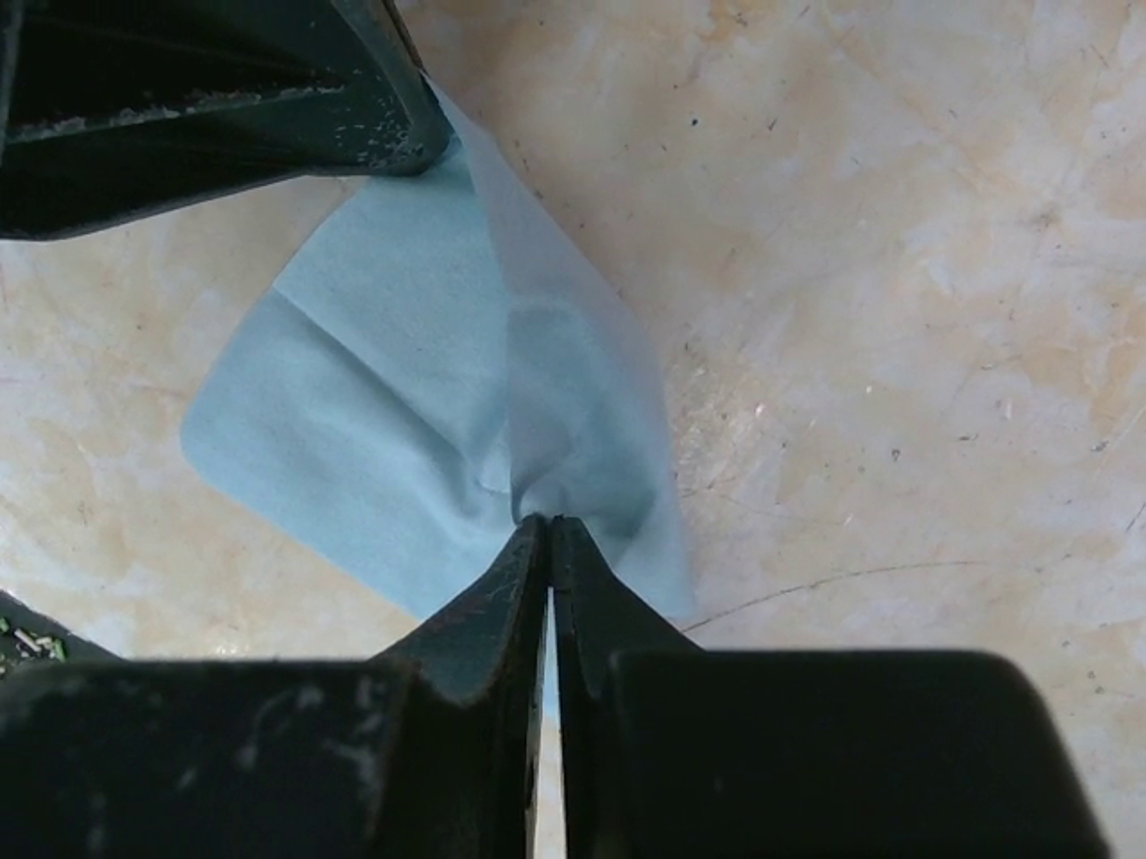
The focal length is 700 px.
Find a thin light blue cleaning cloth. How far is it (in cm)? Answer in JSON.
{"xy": [439, 380], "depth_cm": 15.9}
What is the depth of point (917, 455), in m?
0.17
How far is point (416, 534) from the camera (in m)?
0.17
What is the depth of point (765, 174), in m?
0.15
